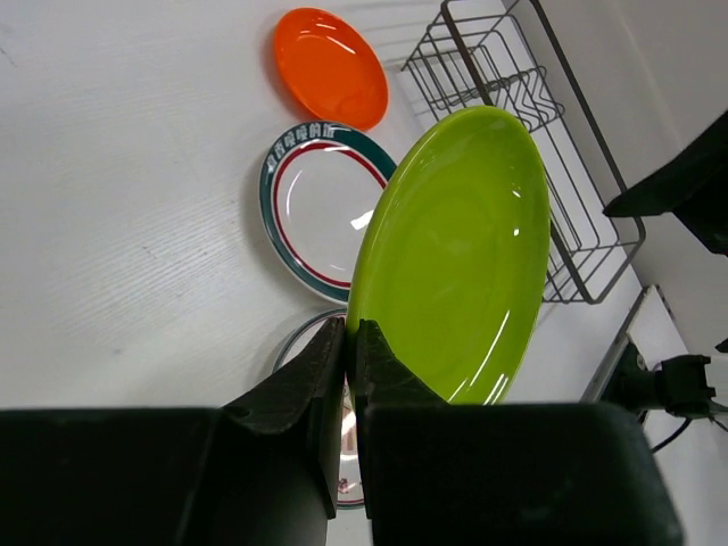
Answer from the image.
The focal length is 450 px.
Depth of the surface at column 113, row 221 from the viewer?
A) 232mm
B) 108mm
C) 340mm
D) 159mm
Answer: C
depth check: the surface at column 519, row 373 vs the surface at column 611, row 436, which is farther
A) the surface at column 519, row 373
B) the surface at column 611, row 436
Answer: A
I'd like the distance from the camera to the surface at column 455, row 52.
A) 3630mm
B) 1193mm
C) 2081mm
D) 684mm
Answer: D
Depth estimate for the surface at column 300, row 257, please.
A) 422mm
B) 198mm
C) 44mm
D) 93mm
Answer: A
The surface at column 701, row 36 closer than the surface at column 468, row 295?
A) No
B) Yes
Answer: A
